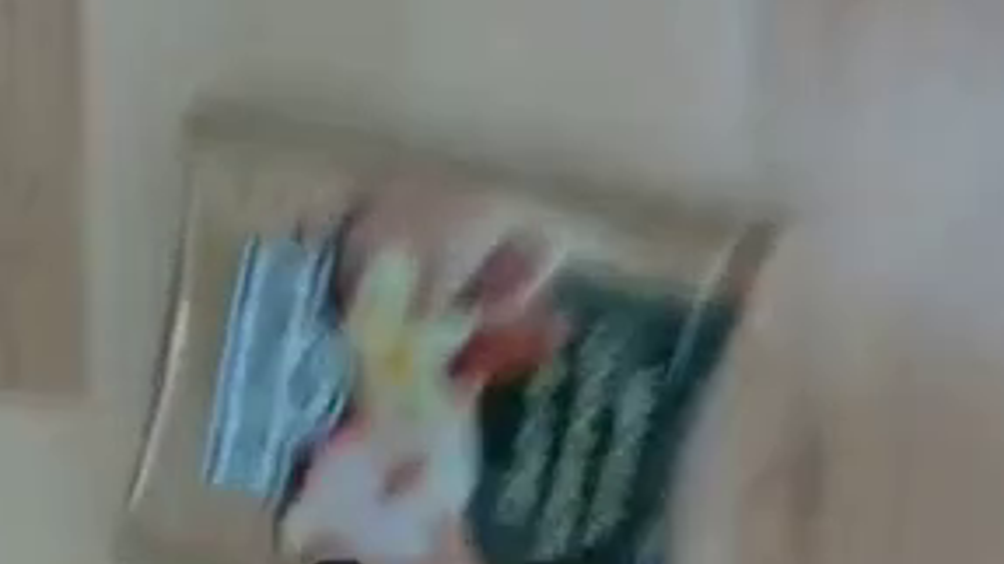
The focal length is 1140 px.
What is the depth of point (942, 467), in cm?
14.1
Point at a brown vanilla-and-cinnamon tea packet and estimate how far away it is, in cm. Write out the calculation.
Position in the image: (449, 334)
Opposite edges: (168, 333), (693, 420)
Span in the image = sqrt((693 - 168)**2 + (420 - 333)**2) = 532 px
Real span ~ 7.1 cm
Depth = focal length * real span / span in the image = 1140 * 7.1 / 532 = 15.2 cm
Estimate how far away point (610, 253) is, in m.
0.145
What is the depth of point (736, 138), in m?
0.140
